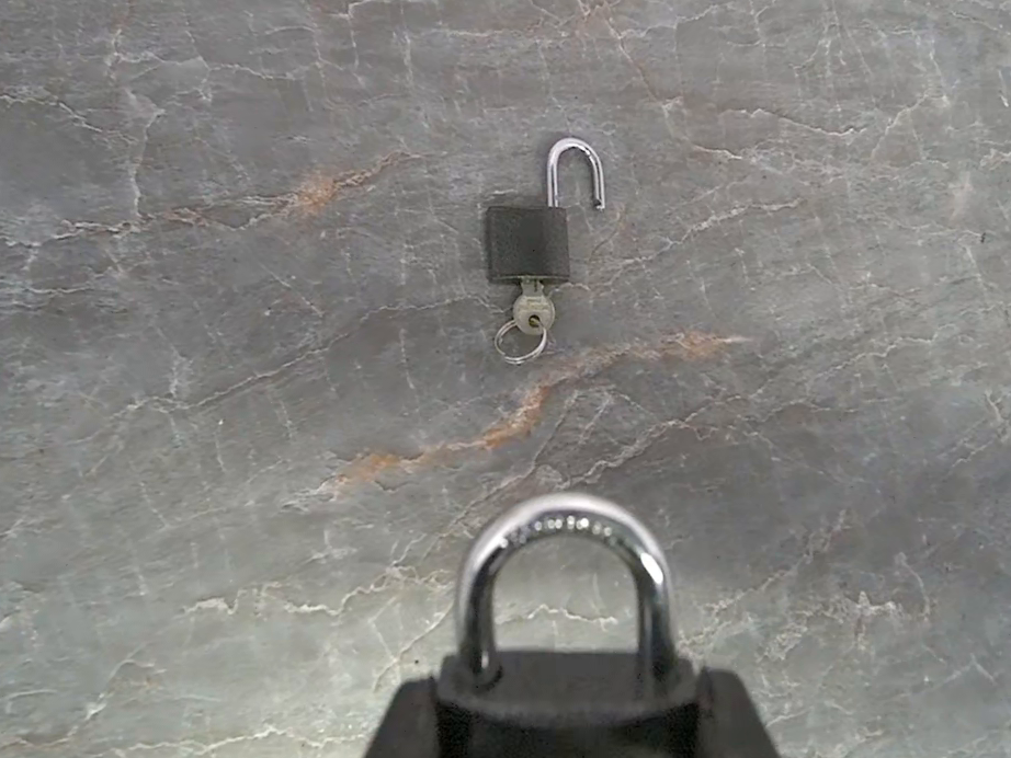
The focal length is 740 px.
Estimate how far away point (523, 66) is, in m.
0.318
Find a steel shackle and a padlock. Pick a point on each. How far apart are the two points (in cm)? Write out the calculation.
Steel shackle: at (564, 514), depth ≈ 8.8 cm
Padlock: at (564, 728), depth ≈ 8.2 cm
Gap in the image plane ≈ 2.1 cm
Depth gap = 8.8 - 8.2 = 0.6 cm
Distance = √(gap in the image plane² + depth gap²) = √(2.1² + 0.6²) = 2.2 cm
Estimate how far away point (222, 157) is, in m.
0.279
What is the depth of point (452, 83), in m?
0.309
